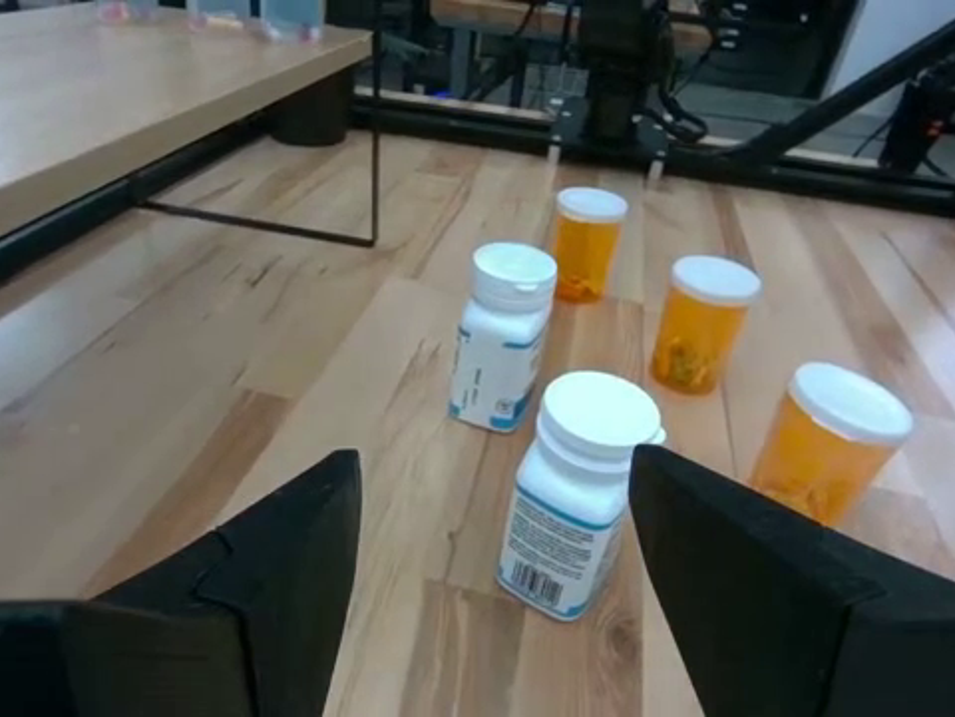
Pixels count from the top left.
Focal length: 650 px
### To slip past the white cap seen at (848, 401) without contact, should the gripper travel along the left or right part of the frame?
left

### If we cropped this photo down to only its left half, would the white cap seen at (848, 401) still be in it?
no

